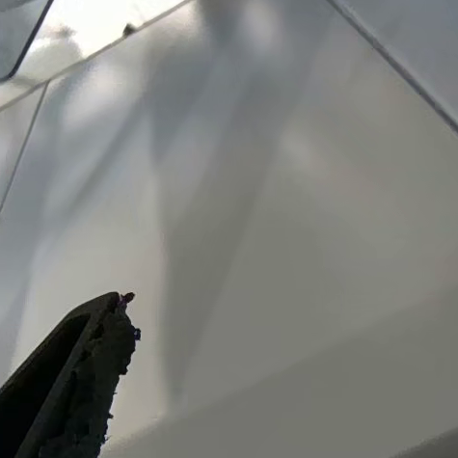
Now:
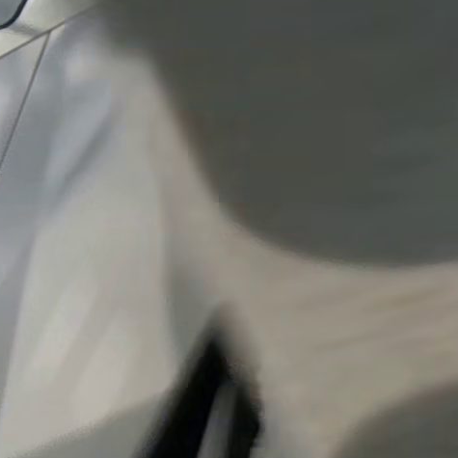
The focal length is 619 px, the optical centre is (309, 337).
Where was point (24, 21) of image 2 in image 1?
[23, 73]
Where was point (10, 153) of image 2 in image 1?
[8, 199]
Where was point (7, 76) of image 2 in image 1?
[7, 127]
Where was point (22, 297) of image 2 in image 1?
[19, 338]
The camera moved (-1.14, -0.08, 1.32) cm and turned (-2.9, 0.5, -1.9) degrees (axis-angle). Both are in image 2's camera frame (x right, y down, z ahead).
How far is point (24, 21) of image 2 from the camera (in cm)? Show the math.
Match in image 1: (23, 73)
Lens distortion: small
Without the rotation = (23, 73) rotated by (2.9, -0.5, 1.9) degrees = (19, 24)
Disparity in x = 19 - 24 = -5 px, too small to triangulate
Depth ≈ 67.6 cm
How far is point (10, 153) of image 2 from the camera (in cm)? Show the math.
Match in image 1: (8, 199)
Lens distortion: small
Without the rotation = (8, 199) rotated by (2.9, -0.5, 1.9) degrees = (3, 155)
Disparity in x = 3 - 10 = -7 px, too small to triangulate
Depth ≈ 48.6 cm
